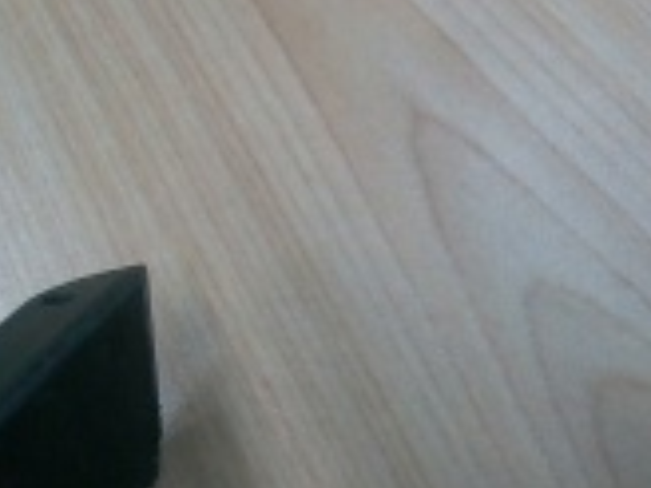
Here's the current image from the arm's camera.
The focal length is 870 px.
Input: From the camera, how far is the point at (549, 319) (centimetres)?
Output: 10.7 centimetres
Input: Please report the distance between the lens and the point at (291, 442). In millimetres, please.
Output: 103 millimetres
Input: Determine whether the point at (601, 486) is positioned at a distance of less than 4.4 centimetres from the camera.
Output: no
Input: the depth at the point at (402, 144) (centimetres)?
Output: 12.2 centimetres
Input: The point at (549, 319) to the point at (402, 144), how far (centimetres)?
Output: 3.3 centimetres
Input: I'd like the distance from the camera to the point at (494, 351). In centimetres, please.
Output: 10.5 centimetres
